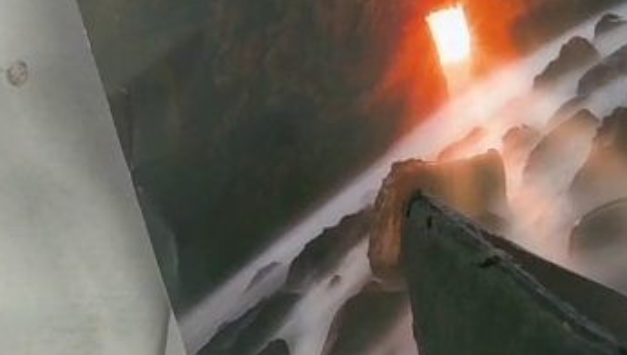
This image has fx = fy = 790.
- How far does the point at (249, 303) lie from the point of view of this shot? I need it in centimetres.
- 23.8 cm.
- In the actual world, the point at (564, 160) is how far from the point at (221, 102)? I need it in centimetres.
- 18.4 cm.
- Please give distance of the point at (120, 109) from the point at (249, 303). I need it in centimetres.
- 7.7 cm.
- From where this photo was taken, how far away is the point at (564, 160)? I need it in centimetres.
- 34.6 cm.
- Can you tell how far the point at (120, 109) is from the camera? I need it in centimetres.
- 19.1 cm.
